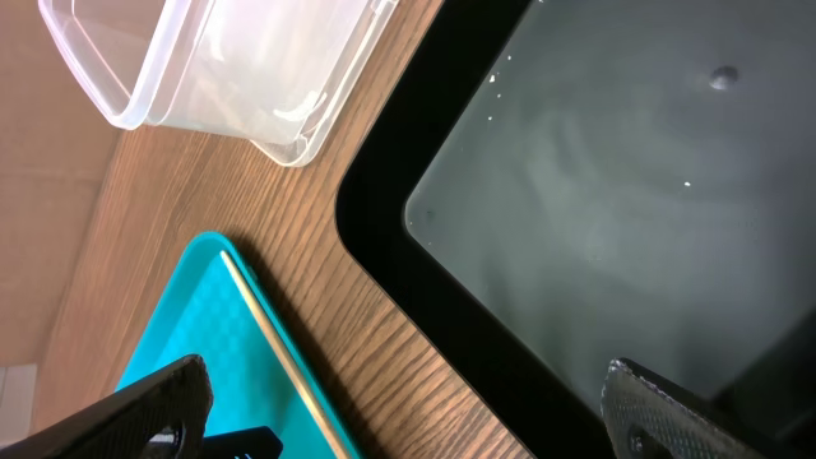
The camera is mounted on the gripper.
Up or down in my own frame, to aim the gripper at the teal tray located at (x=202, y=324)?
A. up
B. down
B. down
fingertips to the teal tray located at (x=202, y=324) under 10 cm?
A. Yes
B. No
B. No
